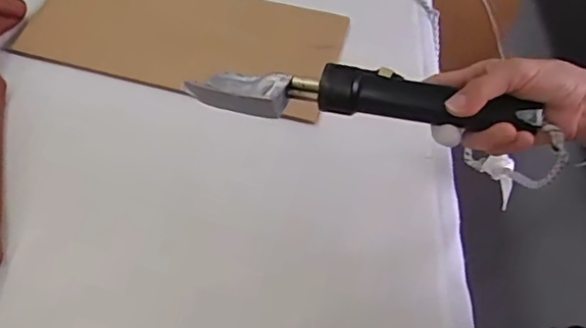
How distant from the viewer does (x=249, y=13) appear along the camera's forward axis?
0.754 metres

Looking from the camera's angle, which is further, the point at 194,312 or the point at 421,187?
the point at 421,187

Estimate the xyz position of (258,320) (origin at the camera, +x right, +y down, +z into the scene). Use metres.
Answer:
(-0.030, 0.139, 0.522)

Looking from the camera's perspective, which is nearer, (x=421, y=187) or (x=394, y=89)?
(x=394, y=89)

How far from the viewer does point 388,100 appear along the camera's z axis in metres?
0.452

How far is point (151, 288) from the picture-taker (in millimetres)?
509

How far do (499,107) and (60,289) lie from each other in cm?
37.7

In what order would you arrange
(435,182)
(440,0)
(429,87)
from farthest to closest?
(440,0) > (435,182) > (429,87)

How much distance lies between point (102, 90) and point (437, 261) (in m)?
0.421

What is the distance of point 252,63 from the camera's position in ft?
2.518

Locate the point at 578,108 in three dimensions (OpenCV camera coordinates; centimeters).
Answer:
(20.3, -4.0, 41.8)

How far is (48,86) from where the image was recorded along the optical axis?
694 mm

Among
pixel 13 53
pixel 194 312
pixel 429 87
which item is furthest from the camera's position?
pixel 13 53

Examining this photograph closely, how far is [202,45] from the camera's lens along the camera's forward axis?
0.752 metres

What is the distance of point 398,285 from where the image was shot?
1.845 feet

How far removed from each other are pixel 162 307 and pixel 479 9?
127.4cm

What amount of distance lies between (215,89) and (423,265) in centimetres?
27.2

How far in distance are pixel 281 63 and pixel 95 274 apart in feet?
1.249

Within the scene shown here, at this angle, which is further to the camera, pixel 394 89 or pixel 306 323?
pixel 306 323

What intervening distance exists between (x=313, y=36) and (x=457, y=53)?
38.87 inches

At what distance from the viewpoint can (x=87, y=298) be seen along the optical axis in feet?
1.606

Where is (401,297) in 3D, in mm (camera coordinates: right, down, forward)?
(102, 126, 551)

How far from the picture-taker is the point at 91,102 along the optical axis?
2.215 feet
